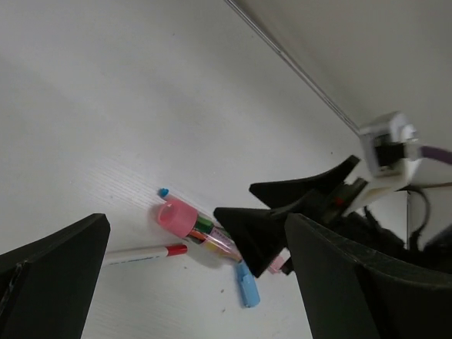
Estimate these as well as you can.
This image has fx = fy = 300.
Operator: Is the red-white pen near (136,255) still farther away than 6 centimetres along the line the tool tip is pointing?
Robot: yes
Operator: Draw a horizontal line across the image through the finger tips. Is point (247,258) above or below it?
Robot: below
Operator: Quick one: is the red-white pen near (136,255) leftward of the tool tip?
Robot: yes
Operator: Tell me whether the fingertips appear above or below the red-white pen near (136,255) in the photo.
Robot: above
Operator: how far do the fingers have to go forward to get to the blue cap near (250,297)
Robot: 7.1 centimetres
